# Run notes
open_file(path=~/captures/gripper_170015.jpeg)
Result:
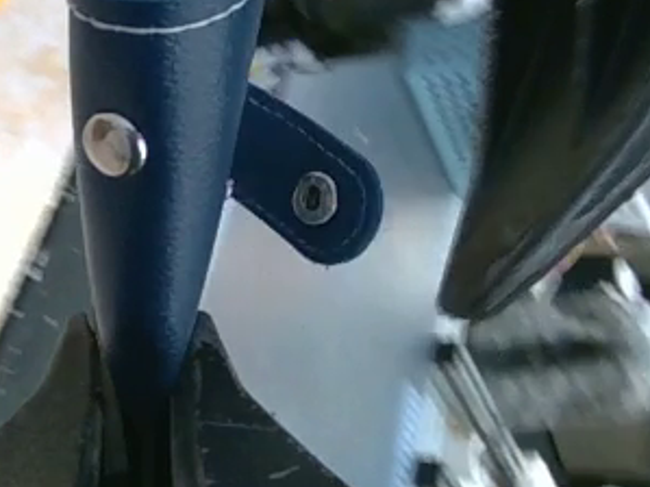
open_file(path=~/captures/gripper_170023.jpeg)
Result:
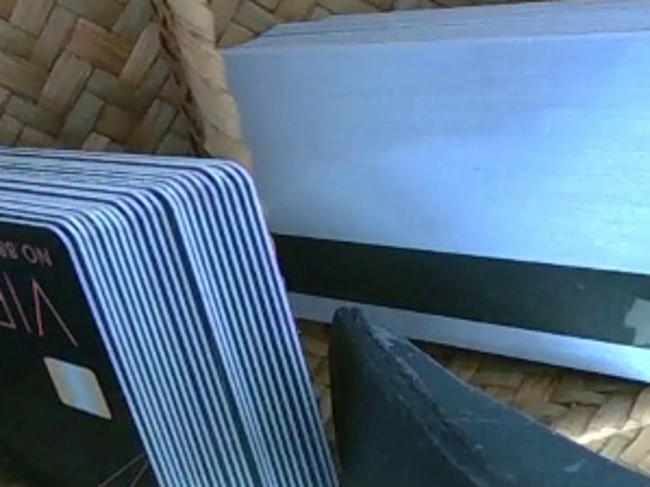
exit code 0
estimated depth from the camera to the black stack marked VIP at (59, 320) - 12.0 centimeters
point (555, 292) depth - 15.2 centimeters
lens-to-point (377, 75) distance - 14.8 centimeters
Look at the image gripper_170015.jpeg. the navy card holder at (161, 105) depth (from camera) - 8.6 centimeters
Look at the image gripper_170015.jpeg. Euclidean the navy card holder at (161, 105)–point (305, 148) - 3.6 centimeters
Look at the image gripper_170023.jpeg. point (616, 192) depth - 13.9 centimeters
